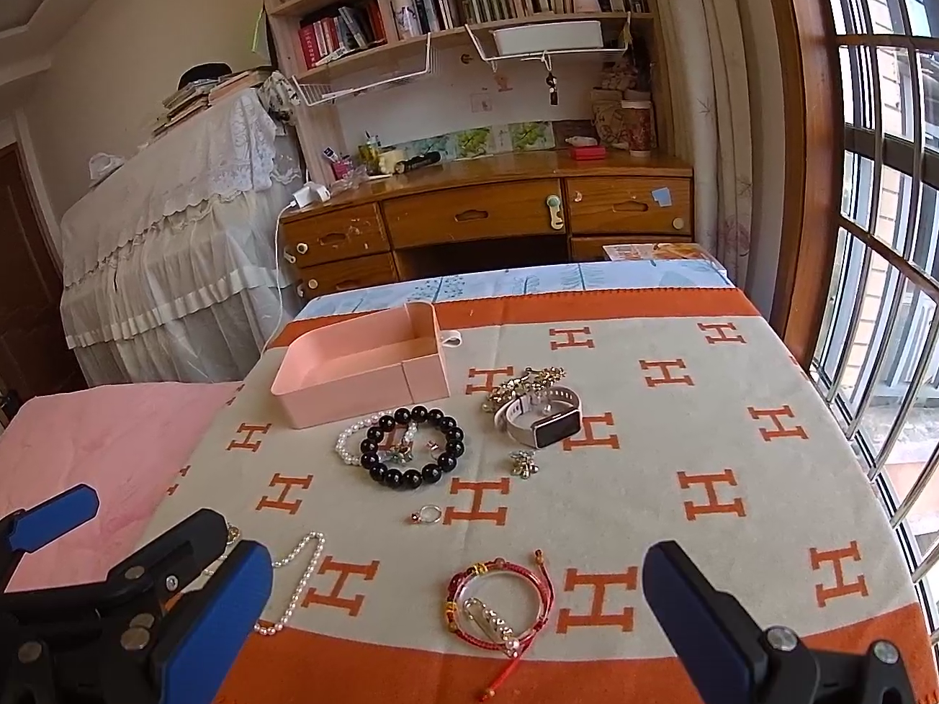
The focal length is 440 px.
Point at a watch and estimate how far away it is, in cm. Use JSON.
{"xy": [542, 421], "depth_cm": 33.9}
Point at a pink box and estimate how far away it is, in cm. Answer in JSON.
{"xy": [362, 346], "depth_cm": 52.4}
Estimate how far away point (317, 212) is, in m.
1.150
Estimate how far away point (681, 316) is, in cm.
46.1
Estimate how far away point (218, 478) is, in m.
0.401
